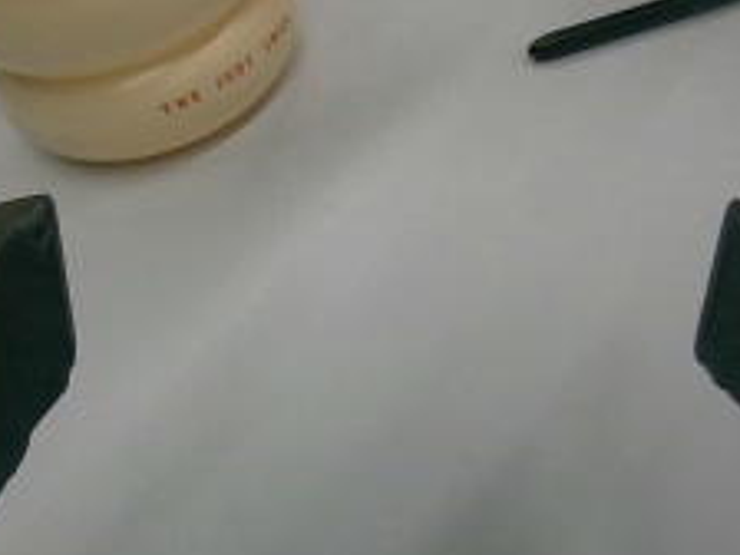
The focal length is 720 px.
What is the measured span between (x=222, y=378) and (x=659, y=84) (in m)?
0.144

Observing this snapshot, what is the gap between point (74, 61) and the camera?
186mm

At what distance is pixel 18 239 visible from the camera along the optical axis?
3.21 inches

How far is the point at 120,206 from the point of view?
0.687 feet

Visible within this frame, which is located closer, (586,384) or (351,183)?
(586,384)

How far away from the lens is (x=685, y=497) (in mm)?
133

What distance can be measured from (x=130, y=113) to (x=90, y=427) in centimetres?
8.9

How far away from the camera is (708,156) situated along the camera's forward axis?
0.184 m

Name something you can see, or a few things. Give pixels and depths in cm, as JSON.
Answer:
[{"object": "cup", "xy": [117, 14], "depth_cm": 17.9}, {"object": "pen", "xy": [695, 4], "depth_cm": 21.9}]

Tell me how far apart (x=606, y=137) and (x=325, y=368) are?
3.89 inches

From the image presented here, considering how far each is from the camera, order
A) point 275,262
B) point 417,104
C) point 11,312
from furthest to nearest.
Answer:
1. point 417,104
2. point 275,262
3. point 11,312

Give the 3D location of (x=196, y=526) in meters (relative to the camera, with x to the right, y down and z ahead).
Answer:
(-0.035, 0.050, 0.144)

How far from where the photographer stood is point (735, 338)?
90 millimetres

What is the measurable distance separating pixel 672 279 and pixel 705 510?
0.052 meters

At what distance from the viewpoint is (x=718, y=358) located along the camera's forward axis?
94 mm

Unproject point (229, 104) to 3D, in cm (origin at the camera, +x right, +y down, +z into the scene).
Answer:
(-4.2, -5.2, 21.1)

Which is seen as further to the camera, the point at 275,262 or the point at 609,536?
the point at 275,262

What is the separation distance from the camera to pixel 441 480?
14.2 centimetres
